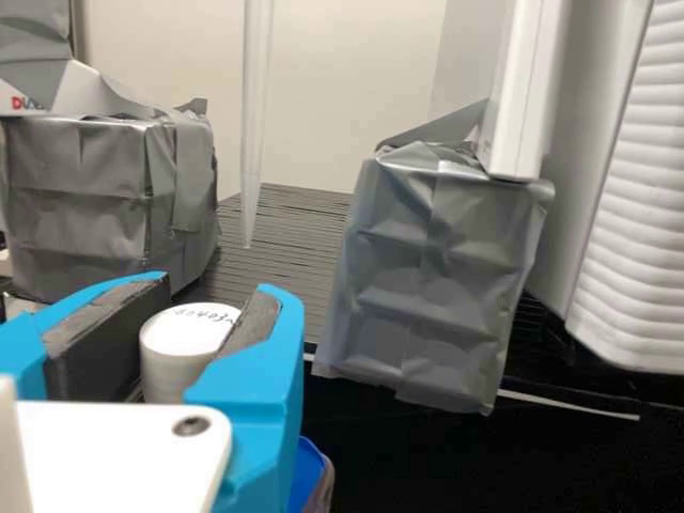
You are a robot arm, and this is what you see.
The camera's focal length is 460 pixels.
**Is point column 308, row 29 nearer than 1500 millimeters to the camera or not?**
Yes

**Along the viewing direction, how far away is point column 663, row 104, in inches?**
7.2 inches

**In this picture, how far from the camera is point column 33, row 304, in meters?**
0.303 meters

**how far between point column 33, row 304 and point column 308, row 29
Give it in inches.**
22.5 inches

